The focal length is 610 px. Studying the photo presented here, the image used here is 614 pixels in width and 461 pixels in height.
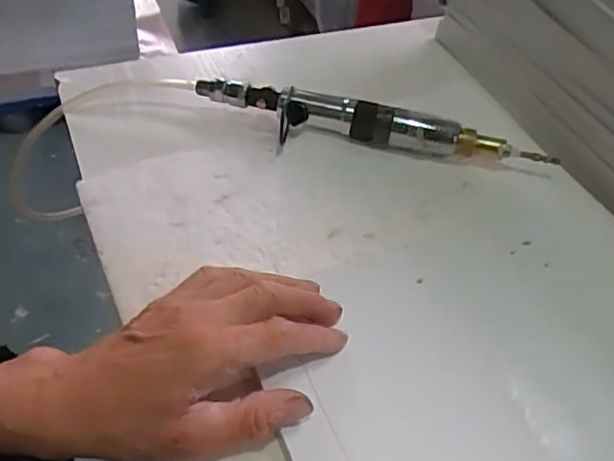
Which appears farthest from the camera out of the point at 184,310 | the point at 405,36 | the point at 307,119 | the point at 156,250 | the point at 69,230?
the point at 69,230

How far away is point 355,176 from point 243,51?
0.256 m

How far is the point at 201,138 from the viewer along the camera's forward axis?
1.839ft

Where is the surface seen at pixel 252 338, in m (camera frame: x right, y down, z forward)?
(-0.030, 0.059, 0.334)

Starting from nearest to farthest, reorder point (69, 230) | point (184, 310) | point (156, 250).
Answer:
point (184, 310), point (156, 250), point (69, 230)

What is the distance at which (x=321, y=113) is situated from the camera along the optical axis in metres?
0.543

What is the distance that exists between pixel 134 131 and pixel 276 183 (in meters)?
0.166

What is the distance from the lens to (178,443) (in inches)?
12.31

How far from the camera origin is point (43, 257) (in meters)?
1.620

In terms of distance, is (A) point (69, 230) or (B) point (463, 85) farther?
(A) point (69, 230)

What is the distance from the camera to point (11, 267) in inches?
65.30

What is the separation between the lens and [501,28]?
24.30 inches

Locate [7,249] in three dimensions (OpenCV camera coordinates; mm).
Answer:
(-818, 53, 1655)

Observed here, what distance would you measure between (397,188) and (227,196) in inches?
5.57

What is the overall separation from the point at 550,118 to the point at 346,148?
0.676ft

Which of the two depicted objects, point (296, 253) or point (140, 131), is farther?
point (140, 131)

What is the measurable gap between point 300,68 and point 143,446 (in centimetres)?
51.5

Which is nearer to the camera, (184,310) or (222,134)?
(184,310)

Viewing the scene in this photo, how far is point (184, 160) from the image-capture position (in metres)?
0.512

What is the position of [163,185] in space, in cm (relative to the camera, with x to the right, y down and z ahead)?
(-11.4, -3.6, 48.0)

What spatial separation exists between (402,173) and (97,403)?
31.5 centimetres

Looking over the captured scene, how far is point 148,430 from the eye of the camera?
1.019 ft

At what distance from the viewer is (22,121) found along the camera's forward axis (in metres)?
1.811
